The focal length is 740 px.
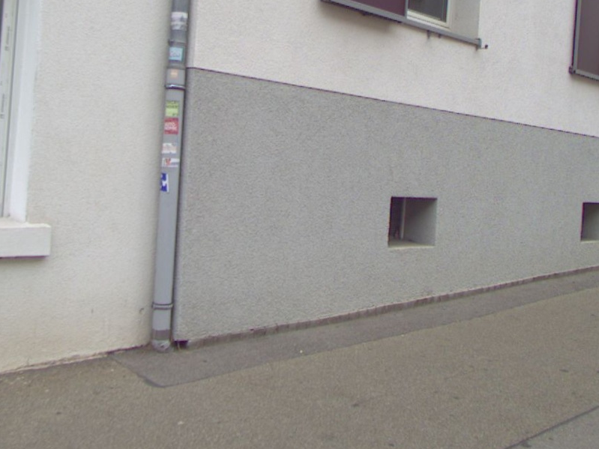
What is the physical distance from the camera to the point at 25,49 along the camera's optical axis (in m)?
3.96

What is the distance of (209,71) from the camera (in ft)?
14.7

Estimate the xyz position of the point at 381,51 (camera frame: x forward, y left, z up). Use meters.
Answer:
(5.70, -0.62, 1.28)

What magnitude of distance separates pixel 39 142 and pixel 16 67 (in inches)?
17.1

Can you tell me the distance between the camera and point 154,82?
4.43 m

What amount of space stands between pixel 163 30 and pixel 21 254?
155 centimetres

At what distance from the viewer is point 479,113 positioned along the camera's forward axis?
22.1 feet

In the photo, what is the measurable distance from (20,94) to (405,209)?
368 cm

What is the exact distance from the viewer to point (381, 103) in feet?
18.8

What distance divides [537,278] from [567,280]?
0.30 m

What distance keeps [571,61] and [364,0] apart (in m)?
3.49

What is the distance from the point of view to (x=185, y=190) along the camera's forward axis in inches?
176

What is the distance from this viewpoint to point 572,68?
791cm

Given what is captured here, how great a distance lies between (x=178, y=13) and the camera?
4381 mm

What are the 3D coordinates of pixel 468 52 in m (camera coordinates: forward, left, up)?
(6.53, -1.45, 1.45)

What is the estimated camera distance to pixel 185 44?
4417mm

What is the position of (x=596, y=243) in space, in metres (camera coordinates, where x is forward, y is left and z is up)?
(8.63, -3.24, -0.18)
